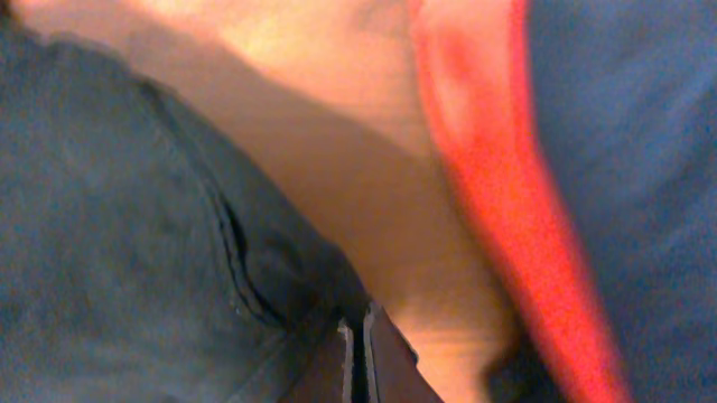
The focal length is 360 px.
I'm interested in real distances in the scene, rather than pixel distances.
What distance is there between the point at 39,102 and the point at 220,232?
0.14 m

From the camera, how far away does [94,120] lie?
205mm

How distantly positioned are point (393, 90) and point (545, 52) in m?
0.08

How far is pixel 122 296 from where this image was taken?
182 mm

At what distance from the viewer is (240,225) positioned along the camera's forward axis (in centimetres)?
18.2

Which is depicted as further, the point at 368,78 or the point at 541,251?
the point at 368,78

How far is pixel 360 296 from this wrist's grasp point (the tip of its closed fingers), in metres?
0.08

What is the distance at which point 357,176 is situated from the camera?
0.19m

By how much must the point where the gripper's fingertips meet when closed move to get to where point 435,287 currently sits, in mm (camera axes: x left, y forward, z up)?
(-38, 79, -7)

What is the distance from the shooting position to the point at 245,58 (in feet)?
0.70

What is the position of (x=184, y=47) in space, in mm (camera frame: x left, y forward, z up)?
(103, 216, 91)

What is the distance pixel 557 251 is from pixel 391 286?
0.248ft

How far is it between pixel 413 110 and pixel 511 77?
0.166 ft

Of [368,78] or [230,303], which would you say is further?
[368,78]

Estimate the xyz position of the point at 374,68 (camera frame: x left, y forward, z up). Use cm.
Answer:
(-1.1, 20.8, 7.5)

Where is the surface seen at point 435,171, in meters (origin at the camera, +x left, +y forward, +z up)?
(-0.041, 0.186, 0.014)

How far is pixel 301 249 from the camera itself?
179 mm

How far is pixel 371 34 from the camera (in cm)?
21.3

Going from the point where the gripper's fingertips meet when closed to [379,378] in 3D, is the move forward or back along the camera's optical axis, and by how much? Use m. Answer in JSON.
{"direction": "back", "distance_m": 0.034}

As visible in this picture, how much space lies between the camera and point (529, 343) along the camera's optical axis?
163mm

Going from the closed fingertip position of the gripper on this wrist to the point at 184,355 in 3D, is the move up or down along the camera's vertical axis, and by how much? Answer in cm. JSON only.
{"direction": "down", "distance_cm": 4.0}

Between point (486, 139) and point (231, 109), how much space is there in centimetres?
13.8

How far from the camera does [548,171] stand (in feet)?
0.56

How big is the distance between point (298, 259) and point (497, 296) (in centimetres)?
9.6

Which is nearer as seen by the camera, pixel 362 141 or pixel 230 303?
pixel 230 303
